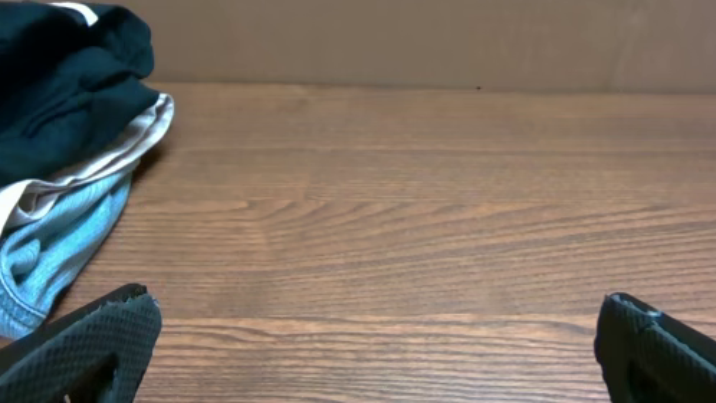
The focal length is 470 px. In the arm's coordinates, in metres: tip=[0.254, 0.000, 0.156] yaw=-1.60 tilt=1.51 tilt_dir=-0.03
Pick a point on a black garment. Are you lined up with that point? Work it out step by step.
Black garment: at (33, 94)
Where the gripper would land if it went straight down: below the picture
Error right in the picture ≈ -0.228 m
Error up in the picture ≈ 0.220 m
Picture right, in the arm's axes = (cos(yaw), sin(yaw)) = (cos(-1.60), sin(-1.60)) = (-0.029, -1.000)
Picture up, in the arm's axes = (-sin(yaw), cos(yaw)) = (1.000, -0.029)
Move = error right × picture right + error up × picture up = -0.228 × (-0.029, -1.000) + 0.220 × (1.000, -0.029) = (0.227, 0.222) m
Target = tip + move = (0.254, 0.000) + (0.227, 0.222) = (0.481, 0.222) m
Length of the move = √(0.227² + 0.222²) = 0.318 m
Lined up (within 0.02 m)? 0.318 ≥ 0.02, so no
